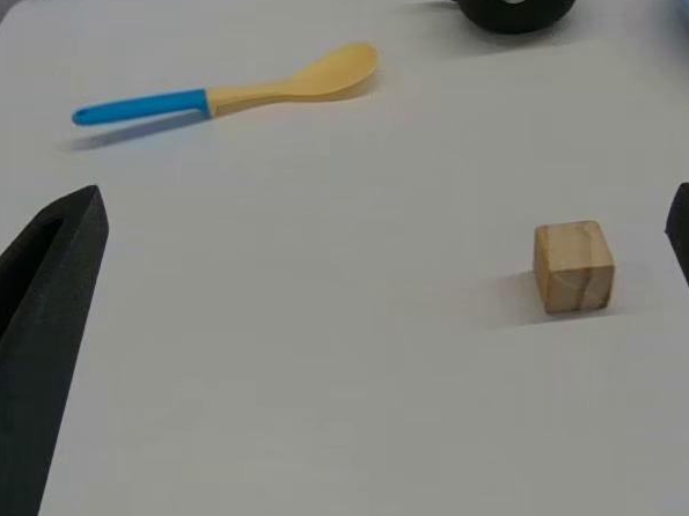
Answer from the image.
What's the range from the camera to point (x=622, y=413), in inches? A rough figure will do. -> 10 in
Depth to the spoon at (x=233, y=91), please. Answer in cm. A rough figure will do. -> 43 cm
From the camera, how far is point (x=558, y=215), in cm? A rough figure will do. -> 34 cm
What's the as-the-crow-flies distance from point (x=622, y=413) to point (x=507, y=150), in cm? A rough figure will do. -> 16 cm
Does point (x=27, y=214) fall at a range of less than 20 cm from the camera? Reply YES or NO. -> NO
